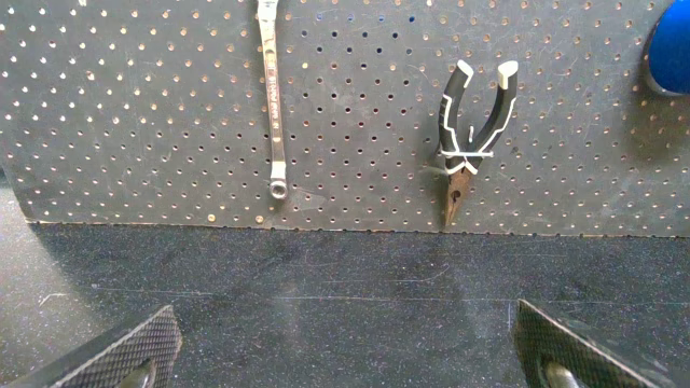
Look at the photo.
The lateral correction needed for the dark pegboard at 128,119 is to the left.
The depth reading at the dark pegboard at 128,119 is 0.33 meters.
